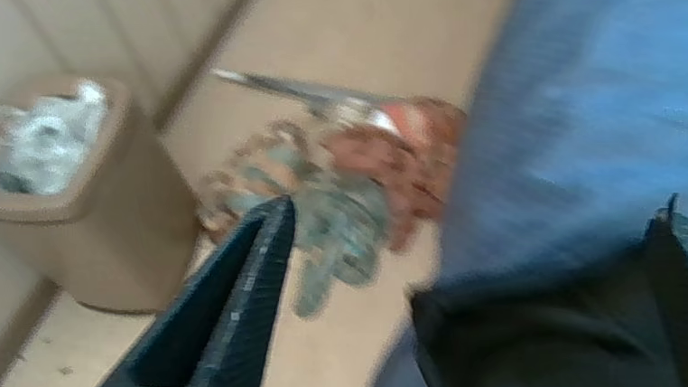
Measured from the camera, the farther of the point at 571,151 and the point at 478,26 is the point at 478,26.
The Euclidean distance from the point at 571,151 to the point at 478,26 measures 1042 mm.
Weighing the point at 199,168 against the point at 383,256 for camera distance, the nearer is the point at 383,256.
